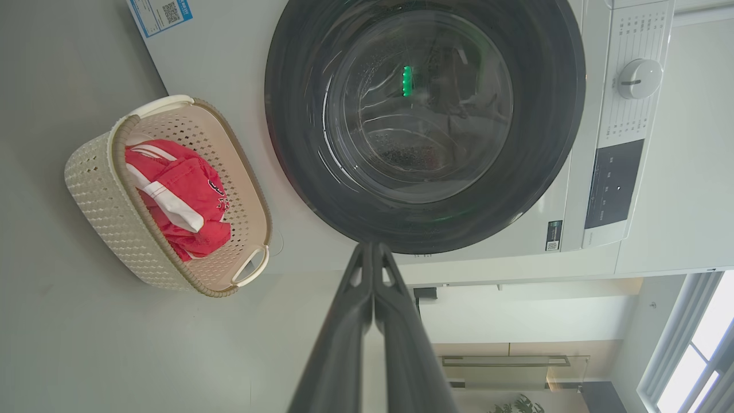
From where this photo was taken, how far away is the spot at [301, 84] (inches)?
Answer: 17.4 in.
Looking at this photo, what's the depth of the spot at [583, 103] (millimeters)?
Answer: 412 mm.
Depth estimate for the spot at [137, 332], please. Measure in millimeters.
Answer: 455 mm.
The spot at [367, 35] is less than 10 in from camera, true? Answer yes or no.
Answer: No.
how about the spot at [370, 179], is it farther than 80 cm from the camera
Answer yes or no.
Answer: No.
